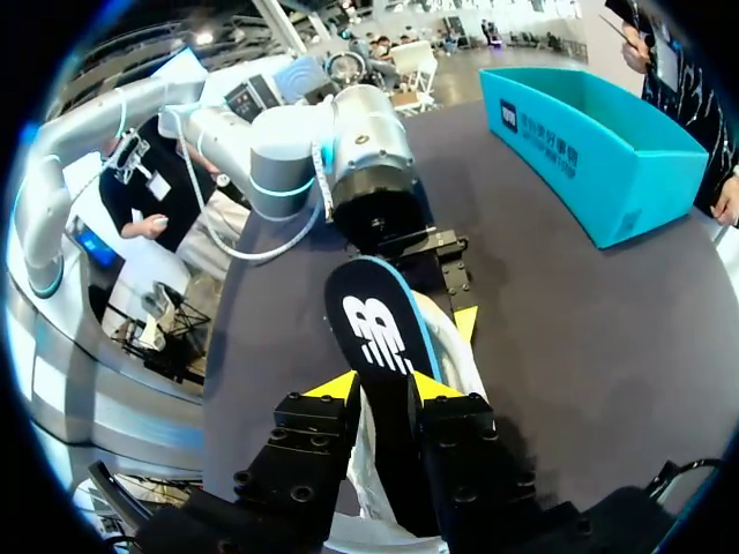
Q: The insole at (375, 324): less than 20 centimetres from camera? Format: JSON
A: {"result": true}
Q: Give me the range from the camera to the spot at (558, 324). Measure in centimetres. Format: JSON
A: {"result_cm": 19.6}
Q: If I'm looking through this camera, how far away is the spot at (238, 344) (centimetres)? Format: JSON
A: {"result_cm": 33.7}
